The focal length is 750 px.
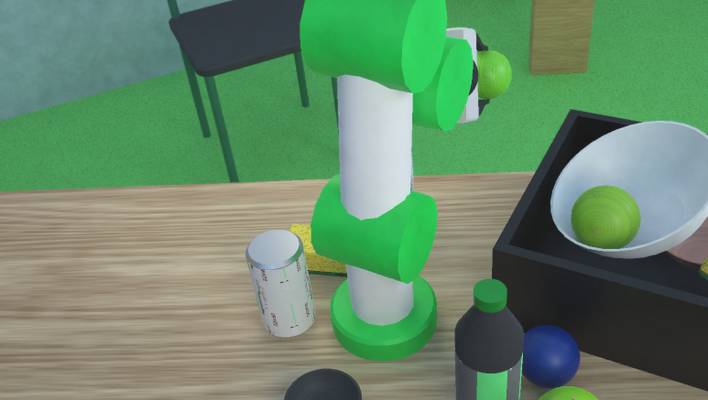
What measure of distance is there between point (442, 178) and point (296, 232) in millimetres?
254

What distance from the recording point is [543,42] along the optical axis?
8.919 ft

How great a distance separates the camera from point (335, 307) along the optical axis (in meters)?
0.889

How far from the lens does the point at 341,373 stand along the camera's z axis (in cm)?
82.6

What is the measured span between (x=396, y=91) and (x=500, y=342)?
0.819 ft

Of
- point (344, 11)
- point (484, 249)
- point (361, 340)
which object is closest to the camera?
point (344, 11)

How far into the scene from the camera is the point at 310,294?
89.4cm

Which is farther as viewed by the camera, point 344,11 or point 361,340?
point 361,340

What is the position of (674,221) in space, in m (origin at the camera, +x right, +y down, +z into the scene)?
(0.366, 0.025, 0.856)

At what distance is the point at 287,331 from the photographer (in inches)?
35.16

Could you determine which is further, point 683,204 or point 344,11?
point 683,204

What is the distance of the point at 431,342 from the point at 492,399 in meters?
0.163

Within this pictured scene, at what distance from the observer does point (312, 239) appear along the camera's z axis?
803mm

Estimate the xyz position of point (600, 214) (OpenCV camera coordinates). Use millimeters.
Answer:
(268, 16, 815)

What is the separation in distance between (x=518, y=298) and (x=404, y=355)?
145 millimetres

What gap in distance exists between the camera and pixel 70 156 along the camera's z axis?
8.799 feet

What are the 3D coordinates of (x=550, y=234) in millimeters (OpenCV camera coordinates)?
(260, 46, 997)

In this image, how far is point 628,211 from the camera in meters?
0.814

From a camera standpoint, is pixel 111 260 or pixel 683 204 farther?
pixel 111 260

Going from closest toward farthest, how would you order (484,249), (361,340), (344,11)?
(344,11), (361,340), (484,249)

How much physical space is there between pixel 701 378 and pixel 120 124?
242.2 centimetres

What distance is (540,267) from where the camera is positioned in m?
0.800

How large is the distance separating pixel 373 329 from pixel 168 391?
0.245 meters
